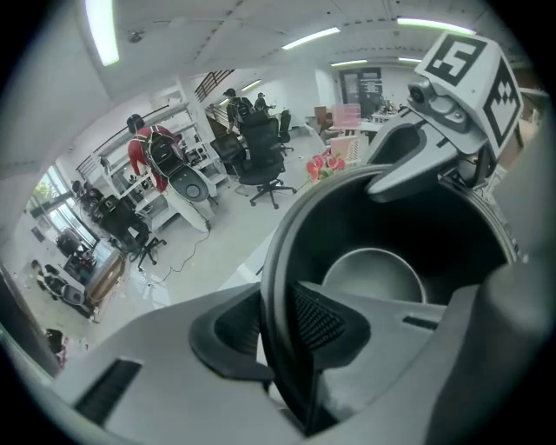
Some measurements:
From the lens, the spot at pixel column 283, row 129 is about 114.6 in away.
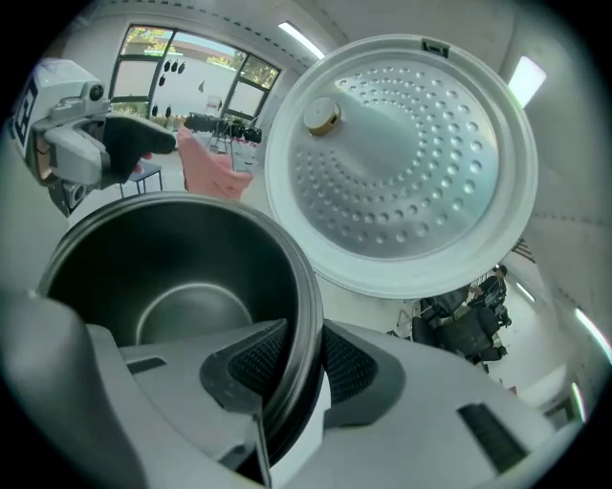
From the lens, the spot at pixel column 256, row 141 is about 93.0 in away.
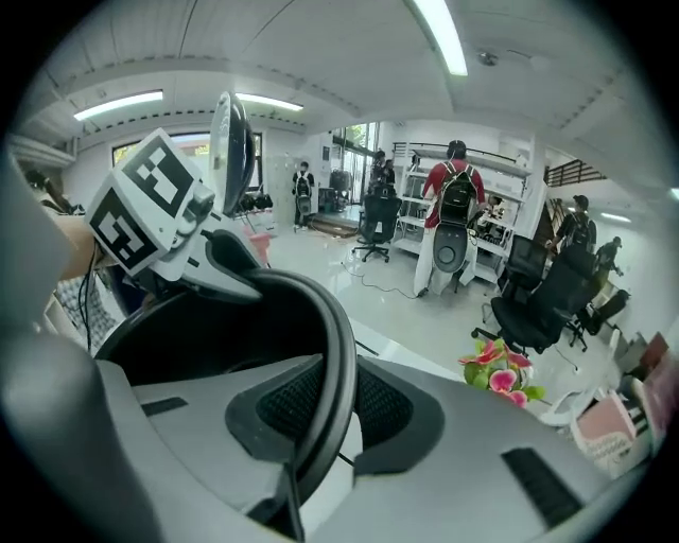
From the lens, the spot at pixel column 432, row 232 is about 56.8 in away.
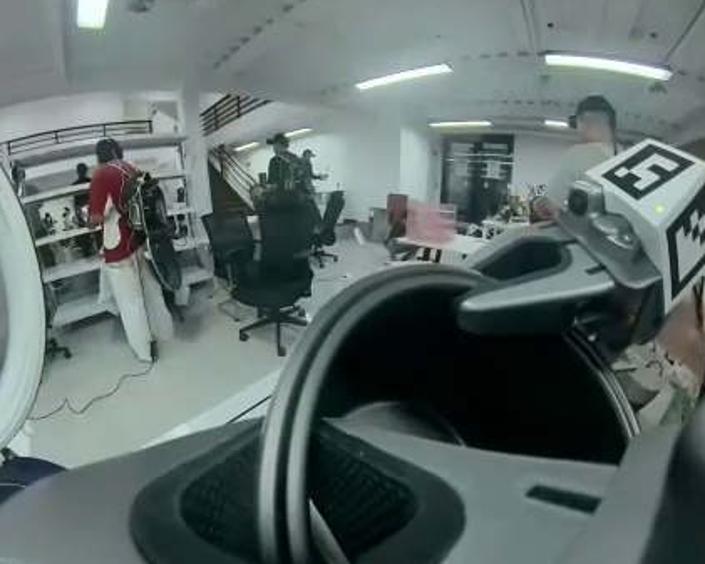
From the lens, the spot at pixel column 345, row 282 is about 124.0 in away.
